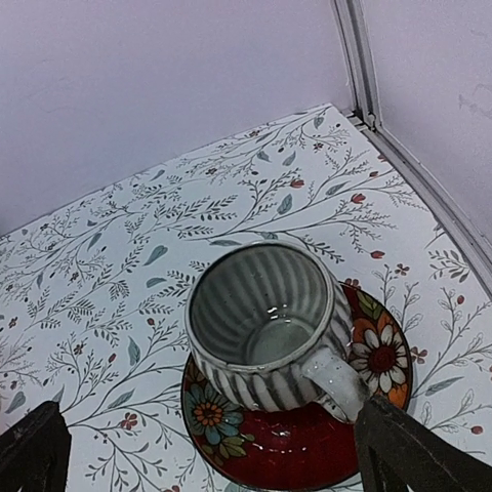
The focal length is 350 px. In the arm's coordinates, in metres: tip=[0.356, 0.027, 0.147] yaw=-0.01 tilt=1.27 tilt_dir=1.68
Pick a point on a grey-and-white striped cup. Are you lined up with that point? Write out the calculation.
Grey-and-white striped cup: at (269, 320)
Where the gripper would land if lowered straight down: (288, 473)
Error right in the image ≈ 0.001 m
Error up in the image ≈ 0.112 m
Image right, in the arm's axes = (cos(yaw), sin(yaw)) = (cos(-0.01), sin(-0.01)) = (1.000, -0.010)
Image up, in the arm's axes = (-sin(yaw), cos(yaw)) = (0.010, 1.000)
Move = error right × image right + error up × image up = 0.001 × (1.000, -0.010) + 0.112 × (0.010, 1.000) = (0.002, 0.112) m
New position = tip + move = (0.356, 0.027) + (0.002, 0.112) = (0.358, 0.139) m
Length of the move = √(0.002² + 0.112²) = 0.112 m
Lined up (within 0.02 m)? 0.112 ≥ 0.02, so no
